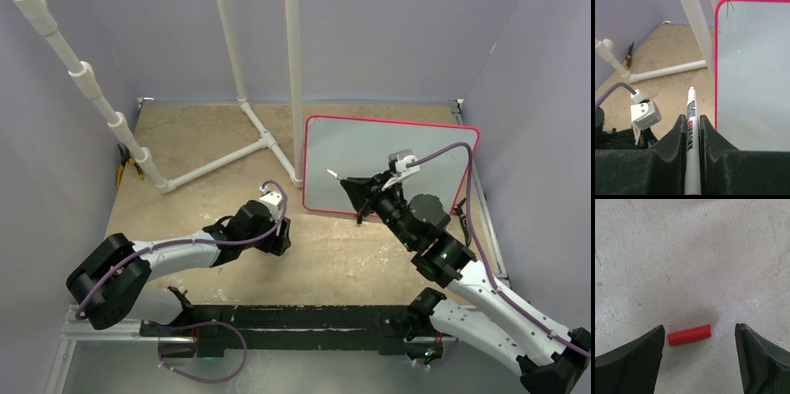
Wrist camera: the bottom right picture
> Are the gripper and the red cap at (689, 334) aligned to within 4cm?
yes
